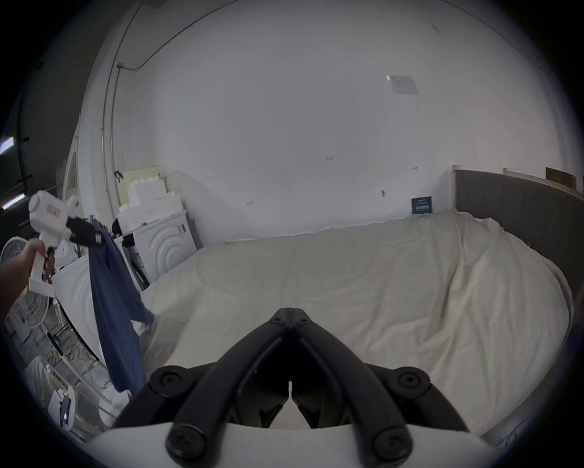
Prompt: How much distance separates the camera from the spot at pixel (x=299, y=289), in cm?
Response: 56.4 cm.

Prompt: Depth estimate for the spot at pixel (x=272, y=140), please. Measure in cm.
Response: 110.5 cm.

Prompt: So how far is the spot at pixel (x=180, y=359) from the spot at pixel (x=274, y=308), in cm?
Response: 33.0 cm.

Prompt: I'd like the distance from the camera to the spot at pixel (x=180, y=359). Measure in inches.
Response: 13.0 in.

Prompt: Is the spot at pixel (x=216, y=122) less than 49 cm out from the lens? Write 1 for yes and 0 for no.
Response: 0

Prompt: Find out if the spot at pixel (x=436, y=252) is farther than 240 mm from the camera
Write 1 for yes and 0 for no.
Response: 1

